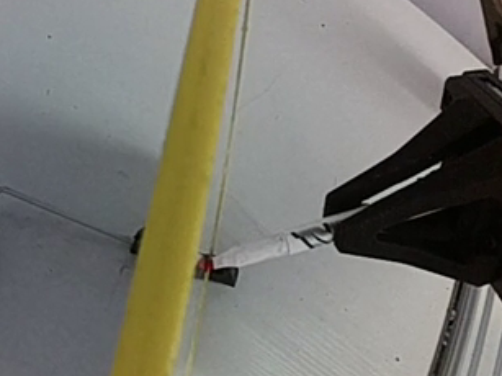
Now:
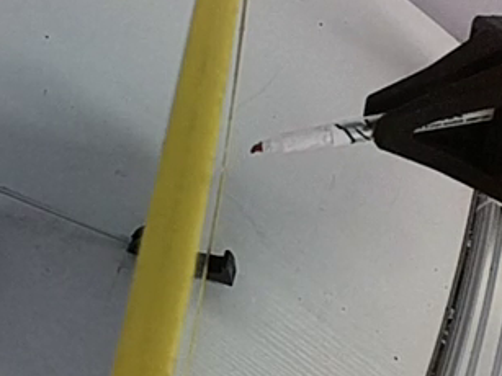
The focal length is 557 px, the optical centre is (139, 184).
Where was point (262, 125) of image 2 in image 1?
[265, 125]
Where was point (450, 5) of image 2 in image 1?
[451, 7]
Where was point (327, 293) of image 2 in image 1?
[329, 294]
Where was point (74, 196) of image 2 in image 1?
[76, 197]
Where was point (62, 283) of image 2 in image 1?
[65, 283]
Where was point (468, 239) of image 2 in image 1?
hidden
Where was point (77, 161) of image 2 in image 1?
[80, 161]
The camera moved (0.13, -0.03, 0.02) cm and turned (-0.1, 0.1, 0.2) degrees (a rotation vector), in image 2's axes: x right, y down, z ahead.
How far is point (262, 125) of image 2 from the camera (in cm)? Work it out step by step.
In image 1: (265, 125)
Lens distortion: small
Without the rotation = (265, 125) rotated by (0.1, -0.1, -0.2) degrees = (264, 124)
Disparity in x = 264 - 262 = 2 px, too small to triangulate
Depth by eye ≈ 46.4 cm
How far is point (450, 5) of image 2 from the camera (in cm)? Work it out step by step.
In image 1: (451, 7)
Lens distortion: too large to triangulate
Depth by eye ≈ 66.0 cm
